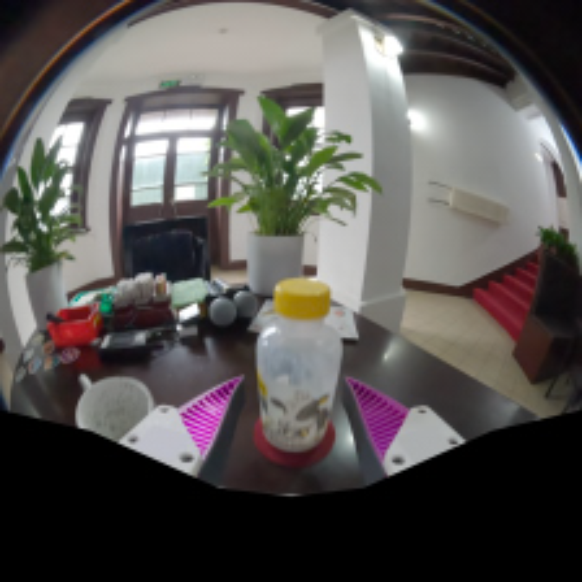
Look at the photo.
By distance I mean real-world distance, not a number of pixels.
**Next, the distance between pixel (237, 113) and pixel (113, 258). Answer in a sentence.**
Going straight from pixel (237, 113) to pixel (113, 258) covers 3.08 metres.

**Between pixel (276, 279) and pixel (414, 388), which is at greater depth? Answer in a sentence.**
Of pixel (276, 279) and pixel (414, 388), the one sitting further away is pixel (276, 279).

**Any idea how far pixel (276, 279) is from pixel (424, 229)? Answer in a sentence.**
A string stretched from pixel (276, 279) to pixel (424, 229) would measure 3.03 metres.

**I'm wondering how far pixel (414, 388) is from pixel (372, 219). Answer in a sentence.**
From pixel (372, 219) to pixel (414, 388) it is 0.97 metres.

**How far away does pixel (372, 219) sit from the point where this was shot? Answer in a sentence.**
In camera coordinates, pixel (372, 219) has a depth of 1.07 metres.

**What's the depth of pixel (248, 110) in this frame? Answer in a sentence.**
The distance from the camera to pixel (248, 110) is 2.82 metres.

